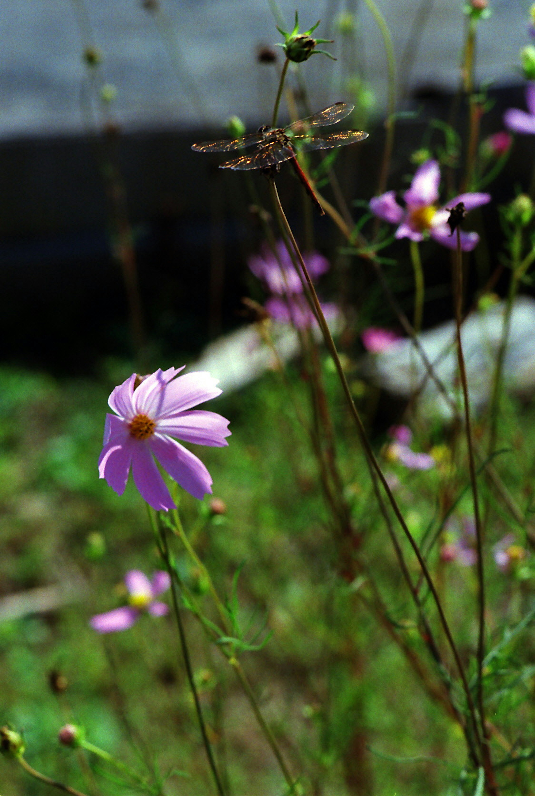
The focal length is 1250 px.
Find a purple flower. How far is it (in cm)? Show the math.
Location: (156, 433)
Edges: (121, 493), (186, 374)
Apparent size = √((186 − 121)² + (493 − 374)²) = 136 px
Actual size ≈ 5.6 cm
Depth = focal length × actual size / apparent size = 1250 × 5.6 / 136 = 51.5 cm
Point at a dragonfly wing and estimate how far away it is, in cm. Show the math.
Location: (260, 158)
Edges: (220, 167), (293, 151)
Apparent size = √((293 − 220)² + (167 − 151)²) = 75 px
Actual size ≈ 2.8 cm
Depth = focal length × actual size / apparent size = 1250 × 2.8 / 75 = 46.7 cm
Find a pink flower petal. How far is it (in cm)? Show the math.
Location: (116, 458)
Edges: (114, 491), (119, 418)
Apparent size = √((119 − 114)² + (491 − 418)²) = 73 px
Actual size ≈ 3.0 cm
Depth = focal length × actual size / apparent size = 1250 × 3.0 / 73 = 51.4 cm
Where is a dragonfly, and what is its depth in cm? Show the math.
Location: (287, 143)
Edges: (196, 151), (361, 130)
Apparent size = √((361 − 196)² + (151 − 130)²) = 166 px
Actual size ≈ 6.4 cm
Depth = focal length × actual size / apparent size = 1250 × 6.4 / 166 = 48.2 cm
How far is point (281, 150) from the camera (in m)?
0.463
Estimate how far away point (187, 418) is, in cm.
51.7
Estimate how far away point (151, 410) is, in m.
0.517
